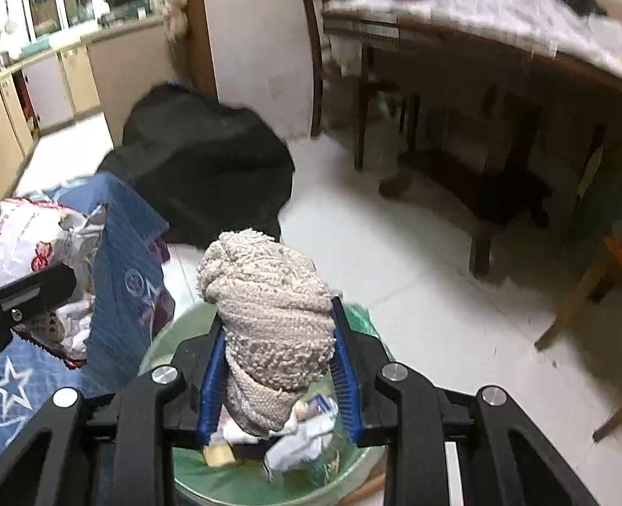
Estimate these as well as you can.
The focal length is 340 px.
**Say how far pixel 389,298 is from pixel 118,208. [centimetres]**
roughly 76.7 cm

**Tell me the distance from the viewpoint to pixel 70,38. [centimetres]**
roughly 211.9 cm

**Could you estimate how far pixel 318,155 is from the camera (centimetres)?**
roughly 164.4 cm

